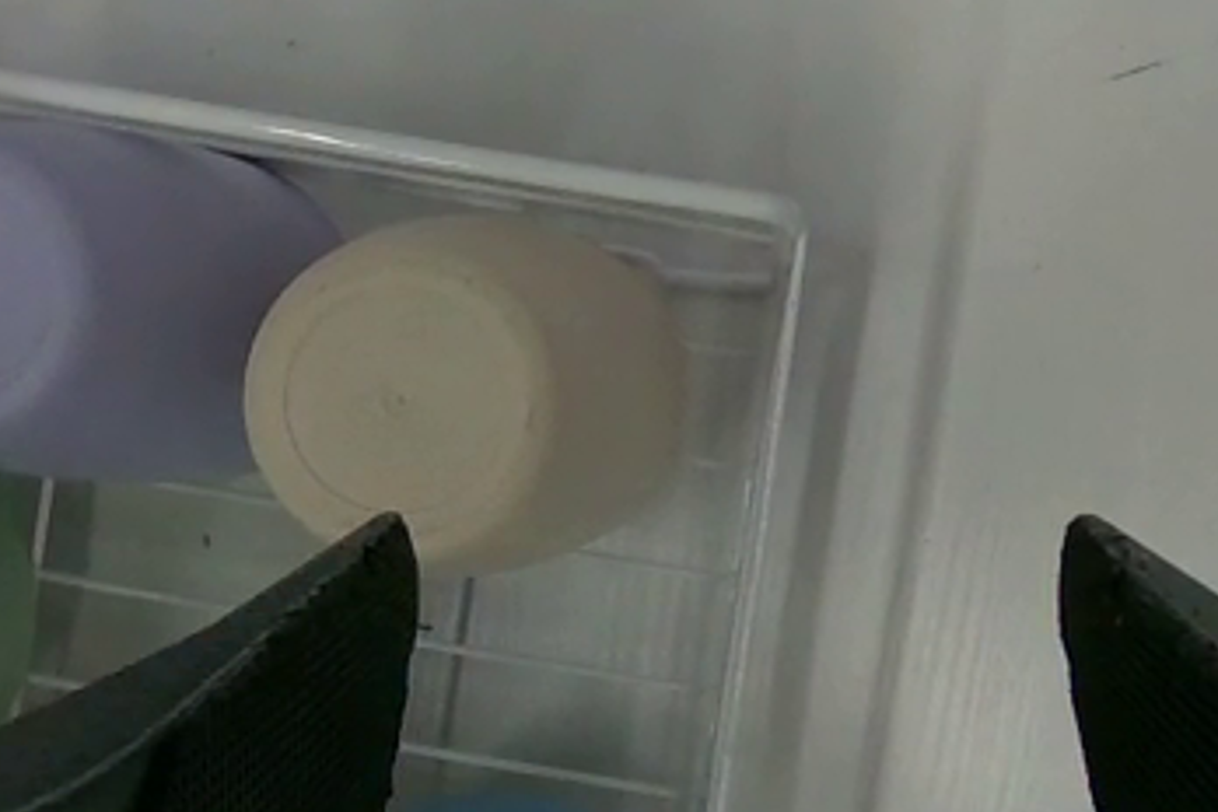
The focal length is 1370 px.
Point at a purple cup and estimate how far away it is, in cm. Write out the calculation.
Position in the image: (29, 299)
Endpoints: (20, 469), (89, 126)
Size in the image = √((89 − 20)² + (469 − 126)²) = 350 px
Real size ≈ 6.0 cm
Depth = focal length × real size ÷ size in the image = 1370 × 6.0 ÷ 350 = 23.5 cm
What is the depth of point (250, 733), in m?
0.10
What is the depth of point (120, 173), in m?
0.23
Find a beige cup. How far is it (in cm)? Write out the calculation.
Position in the image: (470, 372)
Endpoints: (465, 218), (465, 572)
Size in the image = 572 − 218 = 354 px
Real size ≈ 5.9 cm
Depth = focal length × real size ÷ size in the image = 1370 × 5.9 ÷ 354 = 22.8 cm
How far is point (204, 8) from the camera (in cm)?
37.6
